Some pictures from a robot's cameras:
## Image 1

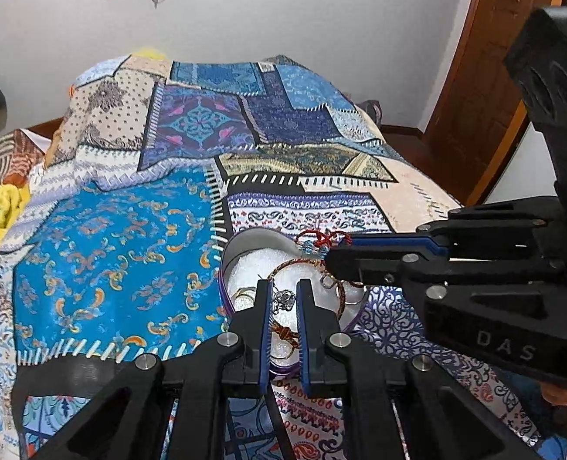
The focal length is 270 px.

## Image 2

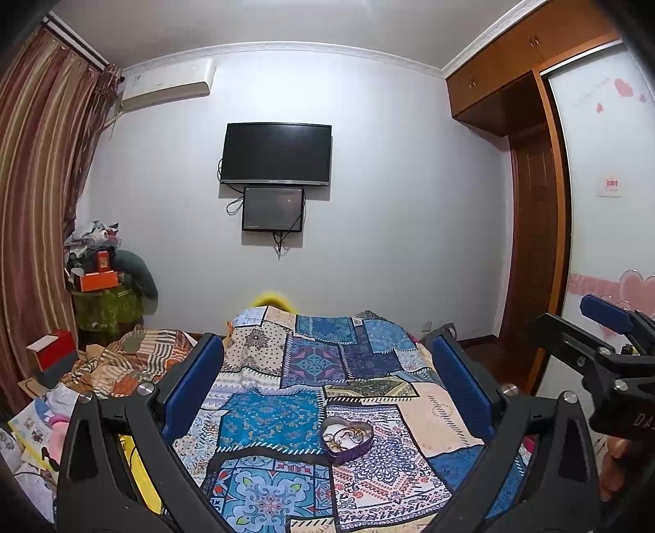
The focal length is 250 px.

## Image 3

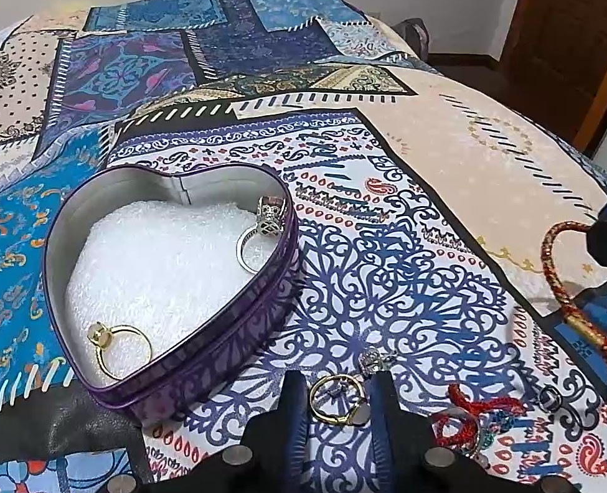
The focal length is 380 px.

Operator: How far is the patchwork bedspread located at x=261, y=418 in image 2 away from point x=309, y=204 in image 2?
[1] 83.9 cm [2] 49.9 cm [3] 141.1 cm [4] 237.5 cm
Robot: 3
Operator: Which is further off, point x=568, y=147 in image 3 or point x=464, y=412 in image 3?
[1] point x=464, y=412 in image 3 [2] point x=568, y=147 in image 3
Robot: 2
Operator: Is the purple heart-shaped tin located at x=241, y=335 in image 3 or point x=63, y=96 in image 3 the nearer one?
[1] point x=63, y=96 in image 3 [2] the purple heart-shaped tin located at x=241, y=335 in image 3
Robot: 2
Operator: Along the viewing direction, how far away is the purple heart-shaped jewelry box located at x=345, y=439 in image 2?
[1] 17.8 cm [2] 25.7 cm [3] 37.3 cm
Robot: 3
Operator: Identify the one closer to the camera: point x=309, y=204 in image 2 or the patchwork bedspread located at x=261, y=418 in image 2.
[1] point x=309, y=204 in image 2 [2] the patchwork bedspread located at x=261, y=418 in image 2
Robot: 2
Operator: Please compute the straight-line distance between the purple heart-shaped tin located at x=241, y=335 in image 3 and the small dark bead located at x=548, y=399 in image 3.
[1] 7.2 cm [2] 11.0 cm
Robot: 2
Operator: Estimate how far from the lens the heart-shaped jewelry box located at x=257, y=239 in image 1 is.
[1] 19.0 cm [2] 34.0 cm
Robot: 1
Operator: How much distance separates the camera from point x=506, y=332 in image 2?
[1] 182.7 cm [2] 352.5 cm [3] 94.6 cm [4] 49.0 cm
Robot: 1
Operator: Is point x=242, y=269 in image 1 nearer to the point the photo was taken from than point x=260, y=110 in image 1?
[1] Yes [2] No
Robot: 1
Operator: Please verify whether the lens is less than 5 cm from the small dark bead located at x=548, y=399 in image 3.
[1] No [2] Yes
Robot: 1
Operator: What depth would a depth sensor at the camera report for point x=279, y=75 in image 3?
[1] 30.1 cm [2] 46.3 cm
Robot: 1
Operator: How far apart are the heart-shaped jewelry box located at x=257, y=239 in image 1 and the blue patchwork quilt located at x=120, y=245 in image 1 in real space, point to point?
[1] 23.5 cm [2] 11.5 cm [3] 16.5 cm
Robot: 2
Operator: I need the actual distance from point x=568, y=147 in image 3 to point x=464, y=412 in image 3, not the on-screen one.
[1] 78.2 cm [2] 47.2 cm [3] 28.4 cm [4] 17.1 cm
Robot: 3
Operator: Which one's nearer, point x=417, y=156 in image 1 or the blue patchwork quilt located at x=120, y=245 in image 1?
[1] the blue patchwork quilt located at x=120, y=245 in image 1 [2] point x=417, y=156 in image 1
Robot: 1
